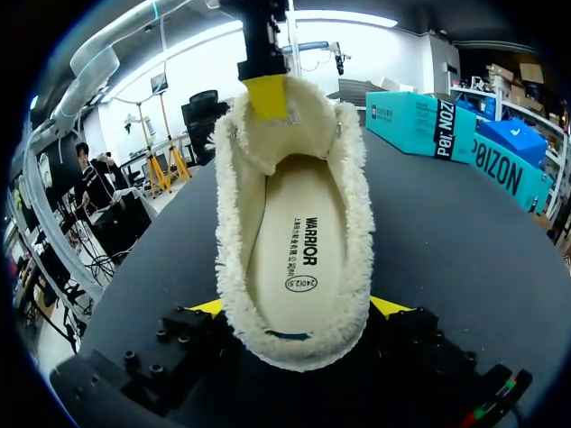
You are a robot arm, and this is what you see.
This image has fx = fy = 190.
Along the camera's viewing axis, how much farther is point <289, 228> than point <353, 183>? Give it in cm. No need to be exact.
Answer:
Around 4 cm, I think.
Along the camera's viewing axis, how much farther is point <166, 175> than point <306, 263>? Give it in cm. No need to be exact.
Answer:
Around 273 cm, I think.
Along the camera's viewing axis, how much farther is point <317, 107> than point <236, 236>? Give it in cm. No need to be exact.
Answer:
Around 3 cm, I think.
